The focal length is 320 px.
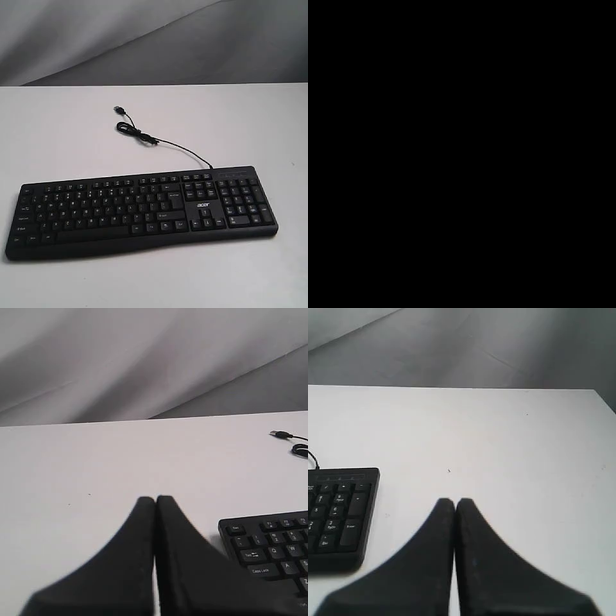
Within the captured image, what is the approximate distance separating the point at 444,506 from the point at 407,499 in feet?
0.92

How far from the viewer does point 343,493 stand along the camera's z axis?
1.156 ft

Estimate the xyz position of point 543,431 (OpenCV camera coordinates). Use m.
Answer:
(0.134, -0.050, 0.525)

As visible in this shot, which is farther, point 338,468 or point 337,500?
point 338,468

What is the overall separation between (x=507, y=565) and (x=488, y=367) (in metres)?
0.84

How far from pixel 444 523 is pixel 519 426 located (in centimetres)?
46.1

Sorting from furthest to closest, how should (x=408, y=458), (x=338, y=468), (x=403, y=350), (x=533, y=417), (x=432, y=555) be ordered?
(x=403, y=350) → (x=533, y=417) → (x=408, y=458) → (x=338, y=468) → (x=432, y=555)

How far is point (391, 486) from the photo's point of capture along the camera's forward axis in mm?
397

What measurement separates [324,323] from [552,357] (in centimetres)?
60.1

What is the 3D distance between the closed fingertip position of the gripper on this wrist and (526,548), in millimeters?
228

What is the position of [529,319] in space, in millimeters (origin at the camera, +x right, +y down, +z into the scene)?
(171, -360, 799)

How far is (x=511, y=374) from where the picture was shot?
2.887ft

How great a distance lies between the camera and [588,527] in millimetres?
359

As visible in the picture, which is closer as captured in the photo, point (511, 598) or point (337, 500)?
point (511, 598)

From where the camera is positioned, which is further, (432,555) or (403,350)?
(403,350)

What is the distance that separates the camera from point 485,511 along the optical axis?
1.217ft

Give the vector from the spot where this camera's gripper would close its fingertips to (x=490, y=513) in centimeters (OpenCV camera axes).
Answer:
(3.5, 3.0, 24.6)

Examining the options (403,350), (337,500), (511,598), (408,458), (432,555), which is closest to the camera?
(511,598)

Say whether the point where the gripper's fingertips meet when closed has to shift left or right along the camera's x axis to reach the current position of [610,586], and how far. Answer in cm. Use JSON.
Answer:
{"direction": "right", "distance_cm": 13.8}

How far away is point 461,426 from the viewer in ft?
1.73

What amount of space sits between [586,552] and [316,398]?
523mm

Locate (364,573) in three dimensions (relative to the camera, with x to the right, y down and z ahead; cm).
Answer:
(-9.1, 10.3, 29.7)

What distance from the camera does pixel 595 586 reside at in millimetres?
300

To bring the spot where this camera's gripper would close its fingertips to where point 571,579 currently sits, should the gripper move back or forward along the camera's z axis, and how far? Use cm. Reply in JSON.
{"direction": "forward", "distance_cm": 18.4}

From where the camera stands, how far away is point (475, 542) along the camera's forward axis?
8.4 cm

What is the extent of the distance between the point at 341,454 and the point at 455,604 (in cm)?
27.3

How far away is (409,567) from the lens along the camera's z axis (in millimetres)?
70
